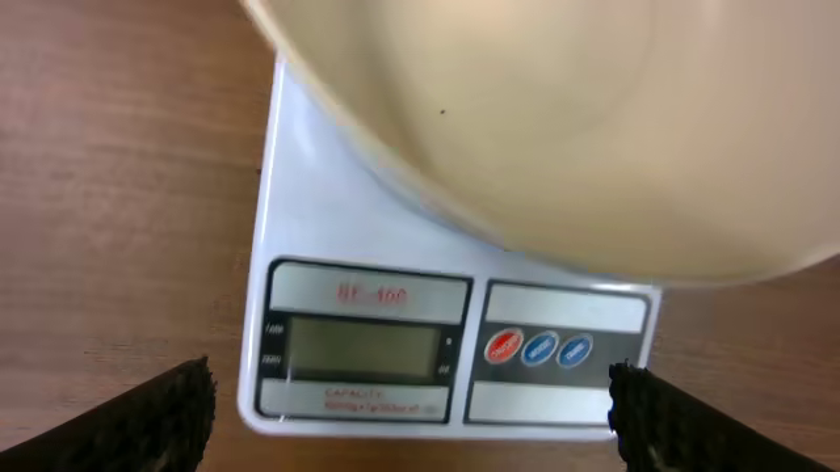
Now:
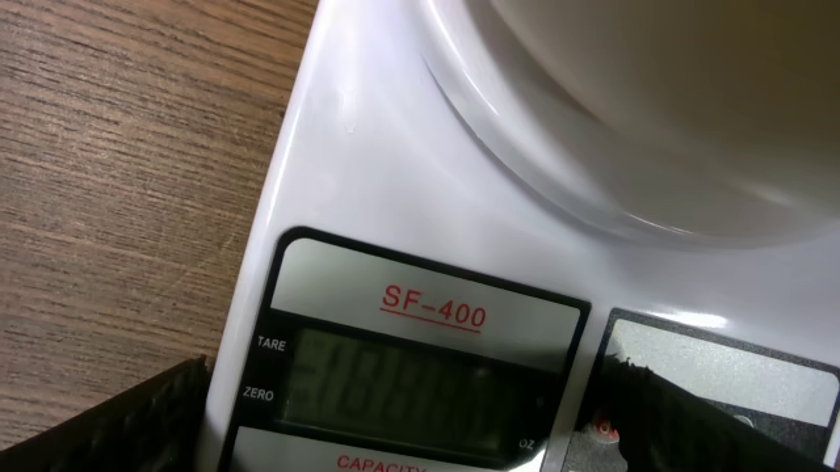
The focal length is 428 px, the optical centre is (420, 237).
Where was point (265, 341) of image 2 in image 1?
[271, 327]
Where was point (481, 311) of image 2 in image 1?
[402, 292]
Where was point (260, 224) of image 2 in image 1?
[256, 257]
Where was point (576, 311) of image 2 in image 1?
[464, 283]
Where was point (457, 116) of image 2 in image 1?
[370, 172]
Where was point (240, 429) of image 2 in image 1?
[264, 380]
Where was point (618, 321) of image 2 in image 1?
[494, 286]
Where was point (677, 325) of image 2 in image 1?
[533, 285]
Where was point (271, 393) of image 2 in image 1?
[279, 357]
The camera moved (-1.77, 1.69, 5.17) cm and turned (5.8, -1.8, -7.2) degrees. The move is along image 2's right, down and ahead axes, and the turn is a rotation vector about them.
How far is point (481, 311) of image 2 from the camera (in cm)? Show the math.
Same point in image 1: (402, 292)
Lens distortion: small
Corrected for the turn = (402, 292) rotated by (-5.8, 1.8, 7.2) degrees = (406, 335)
Shift in x = 406 - 481 = -75 px
Pixels from centre = 406 - 420 = -14 px
Depth = (focal length * move right - pixels from centre * move ahead) / shift = (428 * (-1.77) - (-14) * 5.17) / (-75) = (-757.56 - (-72.38)) / (-75) = -685.18 / (-75) = 9.1 cm
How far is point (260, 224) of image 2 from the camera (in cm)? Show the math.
Same point in image 1: (256, 257)
Lens distortion: small
Corrected for the turn = (256, 257) rotated by (-5.8, 1.8, 7.2) degrees = (266, 280)
Shift in y = 280 - 224 = 56 px
Pixels from centre = 280 - 237 = 43 px
Depth = (focal length * move down - pixels from centre * move ahead) / shift = (428 * 1.69 - 43 * 5.17) / 56 = (723.32 - 222.31) / 56 = 501.01 / 56 = 8.9 cm
